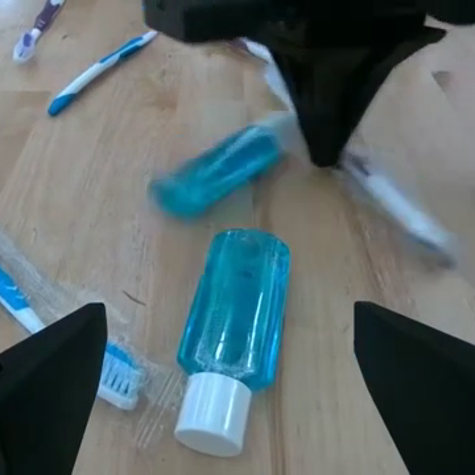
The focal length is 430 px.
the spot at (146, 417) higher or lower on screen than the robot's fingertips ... lower
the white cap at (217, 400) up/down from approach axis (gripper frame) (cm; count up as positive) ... -4
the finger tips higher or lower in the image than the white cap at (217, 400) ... higher
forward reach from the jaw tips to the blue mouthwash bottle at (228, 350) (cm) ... 3
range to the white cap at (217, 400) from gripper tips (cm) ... 4
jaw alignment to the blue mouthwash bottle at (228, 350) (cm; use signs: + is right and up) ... [0, -3]
